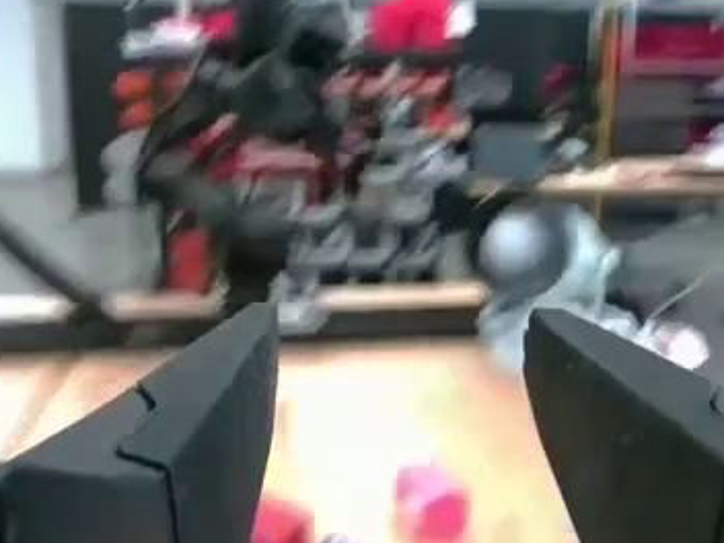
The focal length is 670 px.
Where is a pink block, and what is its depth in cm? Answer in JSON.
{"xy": [428, 490], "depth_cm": 41.8}
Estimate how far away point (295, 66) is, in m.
0.606
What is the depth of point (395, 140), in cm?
230.7
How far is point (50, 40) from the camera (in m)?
4.199
